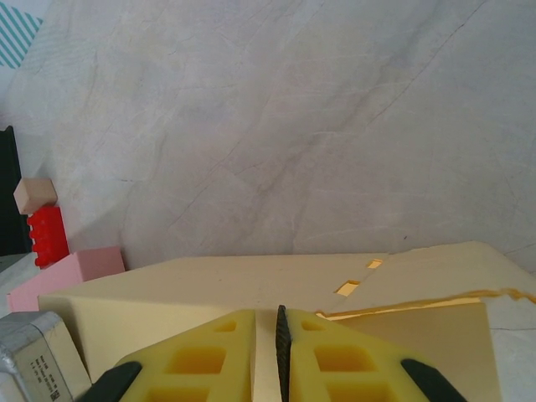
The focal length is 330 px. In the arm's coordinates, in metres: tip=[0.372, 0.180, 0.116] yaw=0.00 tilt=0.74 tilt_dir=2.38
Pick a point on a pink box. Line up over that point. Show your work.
Pink box: at (85, 265)
Going straight down, the gripper lands at: (312, 302)
Error right in the picture ≈ -0.222 m
Error up in the picture ≈ -0.011 m, after correcting for the viewing angle (in raw pixels, the point is above the landing spot)
Picture right, in the arm's axes = (cos(yaw), sin(yaw)) = (cos(0.00), sin(0.00)) = (1.000, 0.000)
Picture up, in the arm's axes = (-sin(yaw), cos(yaw)) = (0.000, 1.000)
Move = error right · picture right + error up · picture up = -0.222 · (1.000, 0.000) + (-0.011) · (0.000, 1.000) = (-0.222, -0.011) m
Target = tip + move = (0.372, 0.180) + (-0.222, -0.011) = (0.150, 0.169) m
Distance to move = √((-0.222)² + (-0.011)²) = 0.222 m
Lined up already (within 0.02 m)? 0.222 ≥ 0.02, so no
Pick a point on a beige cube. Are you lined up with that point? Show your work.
Beige cube: at (34, 193)
Going straight down, the gripper lands at: (312, 302)
Error right in the picture ≈ -0.362 m
Error up in the picture ≈ 0.055 m
Picture right, in the arm's axes = (cos(yaw), sin(yaw)) = (cos(0.00), sin(0.00)) = (1.000, 0.000)
Picture up, in the arm's axes = (-sin(yaw), cos(yaw)) = (0.000, 1.000)
Move = error right · picture right + error up · picture up = -0.362 · (1.000, 0.000) + 0.055 · (0.000, 1.000) = (-0.362, 0.055) m
Target = tip + move = (0.372, 0.180) + (-0.362, 0.055) = (0.010, 0.235) m
Distance to move = √((-0.362)² + 0.055²) = 0.366 m
Lined up (within 0.02 m)? 0.366 ≥ 0.02, so no
